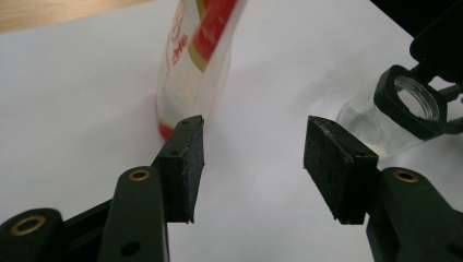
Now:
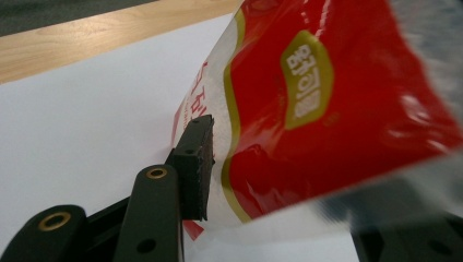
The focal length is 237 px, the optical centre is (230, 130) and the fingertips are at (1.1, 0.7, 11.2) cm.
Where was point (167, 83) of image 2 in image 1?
[157, 41]
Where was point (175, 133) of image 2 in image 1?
[159, 81]
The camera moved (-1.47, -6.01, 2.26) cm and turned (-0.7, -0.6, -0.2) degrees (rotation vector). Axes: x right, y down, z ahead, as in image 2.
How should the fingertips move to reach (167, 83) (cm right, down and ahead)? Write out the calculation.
Match in image 1: (157, 41)
Lens distortion: small
With the camera's turn undone = (157, 41) rotated by (0.7, 0.6, 0.2) degrees = (160, 38)
Disparity in y = 38 − 83 = -45 px
Pixels from centre = 38 − 130 = -92 px
Depth = (focal length × move down − pixels from centre × move ahead) / disparity = (237 × (-6.01) − (-92) × 2.26) / (-45) = (-1424.37 − (-207.92)) / (-45) = -1216.45 / (-45) = 27.0 cm
Right of the camera = (x − centre x) × depth / focal length = (167 − 230) × 27.0 / 237 = -7.2 cm
Down from the camera = (y − centre y) × depth / focal length = (83 − 130) × 27.0 / 237 = -5.4 cm
From the fingertips = (right, down, depth) − fingertips = (-7.2, -5.4, 27.0) − (1.1, 0.7, 11.2) = (-8.3, -6.1, 15.8) cm
Between the fingers? no
